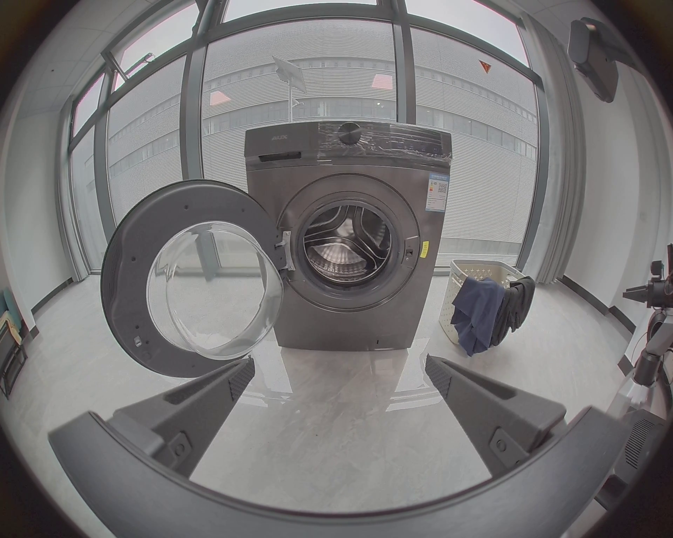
**Question:** In this picture, how far from the camera is the beige laundry basket at (480, 269)? Reply in plain English.
**Answer:** The beige laundry basket at (480, 269) appears at a camera distance of 0.810 m.

**Question:** Compute the depth of pixel (176, 209) in camera coordinates. Reply in plain English.
**Answer:** From the viewpoint of this photo, pixel (176, 209) is 0.248 m away.

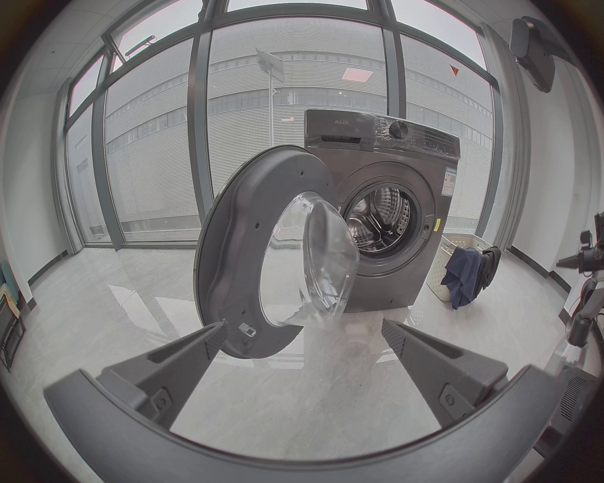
**Question:** In this picture, how far from the camera is pixel (227, 302)? Reply in plain English.
**Answer:** Pixel (227, 302) appears at a camera distance of 0.187 m.

**Question:** Compute the depth of pixel (233, 233) in camera coordinates. Reply in plain English.
**Answer:** From the viewpoint of this photo, pixel (233, 233) is 0.183 m away.

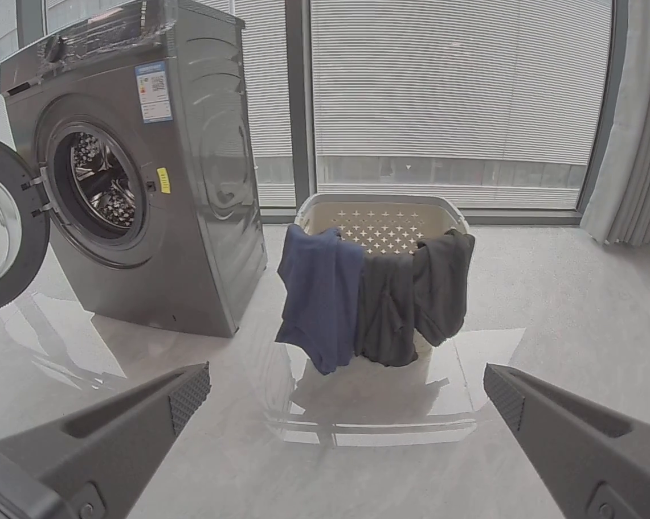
**Question:** In this picture, how far from the camera is pixel (358, 37)? Reply in plain English.
**Answer:** Pixel (358, 37) appears at a camera distance of 0.973 m.

**Question:** Compute the depth of the grey front-loading washing machine at (134, 159) in camera coordinates. Reply in plain English.
**Answer:** From the viewpoint of this photo, the grey front-loading washing machine at (134, 159) is 0.540 m away.

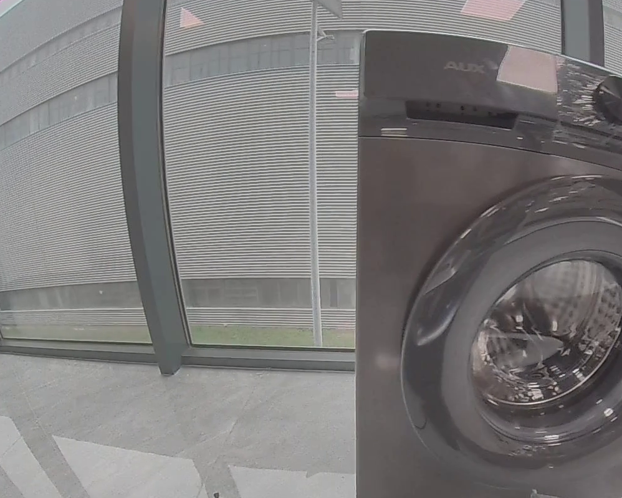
**Question:** In this picture, how far from the camera is the big grey building at (258, 173)? Reply in plain English.
**Answer:** The big grey building at (258, 173) appears at a camera distance of 1.166 m.

**Question:** Compute the depth of pixel (215, 415) in camera coordinates. Reply in plain English.
**Answer:** From the viewpoint of this photo, pixel (215, 415) is 0.943 m away.

